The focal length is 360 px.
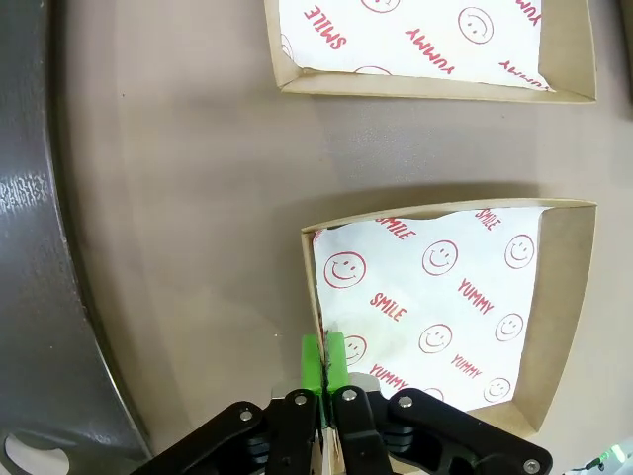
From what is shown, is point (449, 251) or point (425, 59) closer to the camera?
point (425, 59)

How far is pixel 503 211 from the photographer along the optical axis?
0.505 feet

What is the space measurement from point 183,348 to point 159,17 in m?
0.159

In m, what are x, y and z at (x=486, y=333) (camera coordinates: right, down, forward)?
(0.093, 0.050, 0.177)

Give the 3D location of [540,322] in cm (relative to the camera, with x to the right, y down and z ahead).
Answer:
(12.4, 4.4, 16.8)

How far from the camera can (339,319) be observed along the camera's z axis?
0.166 m

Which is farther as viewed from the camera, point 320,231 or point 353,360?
point 353,360

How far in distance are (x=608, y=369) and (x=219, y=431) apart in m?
0.285

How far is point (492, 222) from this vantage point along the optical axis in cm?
15.5

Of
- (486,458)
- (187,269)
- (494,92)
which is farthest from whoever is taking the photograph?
(187,269)

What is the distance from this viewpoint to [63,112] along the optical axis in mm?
130

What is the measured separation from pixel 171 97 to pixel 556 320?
214 millimetres

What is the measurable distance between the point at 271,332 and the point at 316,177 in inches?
3.03

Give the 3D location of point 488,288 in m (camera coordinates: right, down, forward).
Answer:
(0.088, 0.023, 0.168)

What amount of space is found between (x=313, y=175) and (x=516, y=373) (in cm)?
17.1

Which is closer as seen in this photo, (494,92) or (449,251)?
(494,92)

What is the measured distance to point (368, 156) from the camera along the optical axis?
146 mm

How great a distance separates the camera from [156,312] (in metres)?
0.164

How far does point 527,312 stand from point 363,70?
153mm

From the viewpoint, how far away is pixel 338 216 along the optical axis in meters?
0.153

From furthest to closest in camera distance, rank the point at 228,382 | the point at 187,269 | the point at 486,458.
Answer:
the point at 228,382 → the point at 187,269 → the point at 486,458

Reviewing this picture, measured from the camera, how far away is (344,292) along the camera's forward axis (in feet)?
0.531

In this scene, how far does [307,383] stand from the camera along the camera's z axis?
111mm
